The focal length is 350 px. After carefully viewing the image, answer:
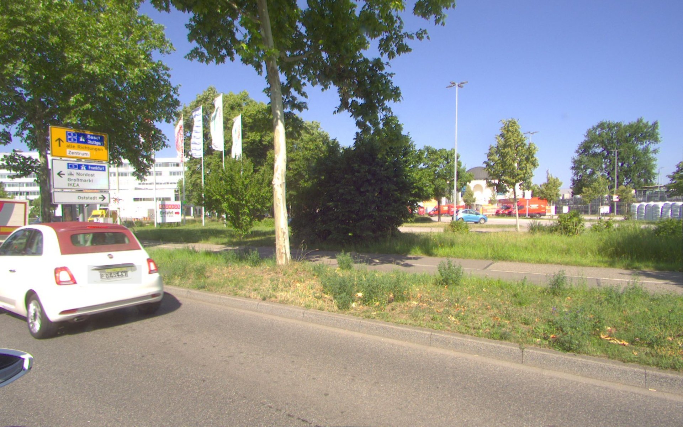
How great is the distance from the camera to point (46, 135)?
53.0 feet

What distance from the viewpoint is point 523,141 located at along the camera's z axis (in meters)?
19.0

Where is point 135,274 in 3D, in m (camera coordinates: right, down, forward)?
(-3.04, 0.77, 5.13)

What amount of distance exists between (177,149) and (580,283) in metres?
39.3

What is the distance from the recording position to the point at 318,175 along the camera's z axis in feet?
50.8

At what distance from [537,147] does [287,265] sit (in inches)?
672

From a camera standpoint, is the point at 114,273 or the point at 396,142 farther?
the point at 396,142

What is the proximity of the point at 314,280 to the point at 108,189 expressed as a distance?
12.3m

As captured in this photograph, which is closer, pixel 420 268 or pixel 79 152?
pixel 420 268

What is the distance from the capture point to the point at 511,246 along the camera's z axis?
11885mm

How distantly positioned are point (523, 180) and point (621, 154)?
270 ft

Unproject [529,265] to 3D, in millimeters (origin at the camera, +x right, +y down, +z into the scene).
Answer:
(5572, 1289, 10386)

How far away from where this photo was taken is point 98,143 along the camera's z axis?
48.5ft

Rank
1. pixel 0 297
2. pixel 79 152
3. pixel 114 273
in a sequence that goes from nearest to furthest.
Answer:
pixel 114 273 < pixel 0 297 < pixel 79 152

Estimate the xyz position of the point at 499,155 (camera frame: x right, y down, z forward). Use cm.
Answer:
(881, -346, 1952)

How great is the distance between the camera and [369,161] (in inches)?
593

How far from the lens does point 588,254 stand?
1091 cm

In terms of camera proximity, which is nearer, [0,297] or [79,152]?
[0,297]

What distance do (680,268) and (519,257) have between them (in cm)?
373

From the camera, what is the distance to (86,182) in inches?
569

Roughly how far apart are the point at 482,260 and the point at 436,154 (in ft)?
84.5

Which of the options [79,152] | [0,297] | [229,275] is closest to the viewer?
[0,297]

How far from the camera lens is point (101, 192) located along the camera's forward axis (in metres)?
14.9
